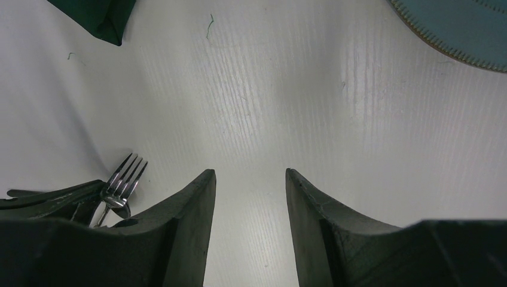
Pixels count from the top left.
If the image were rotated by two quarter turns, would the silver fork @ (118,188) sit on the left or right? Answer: Right.
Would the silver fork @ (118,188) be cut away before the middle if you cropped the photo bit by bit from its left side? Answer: Yes.
